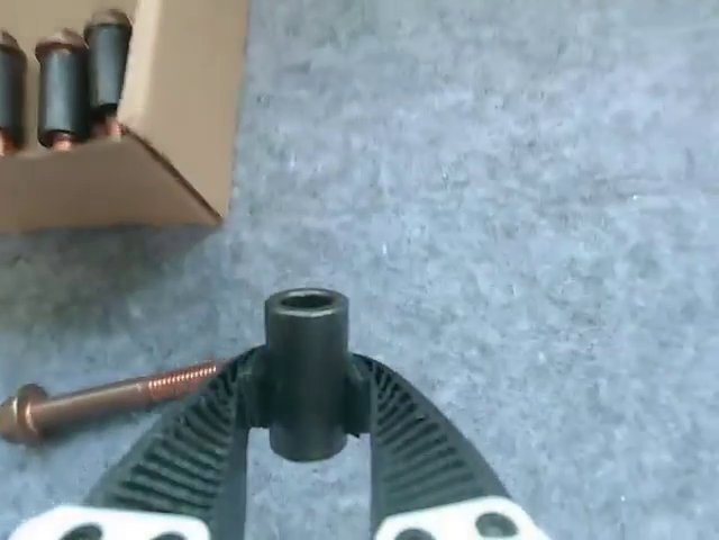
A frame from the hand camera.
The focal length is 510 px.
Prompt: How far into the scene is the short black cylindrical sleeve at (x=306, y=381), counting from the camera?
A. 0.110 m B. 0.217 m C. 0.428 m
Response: A

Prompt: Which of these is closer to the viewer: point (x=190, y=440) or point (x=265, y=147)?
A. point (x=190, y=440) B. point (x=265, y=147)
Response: A

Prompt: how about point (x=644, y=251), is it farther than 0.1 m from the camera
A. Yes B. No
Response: A

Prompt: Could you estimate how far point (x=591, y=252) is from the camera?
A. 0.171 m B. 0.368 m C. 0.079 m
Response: A

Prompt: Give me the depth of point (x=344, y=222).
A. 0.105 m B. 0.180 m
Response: B

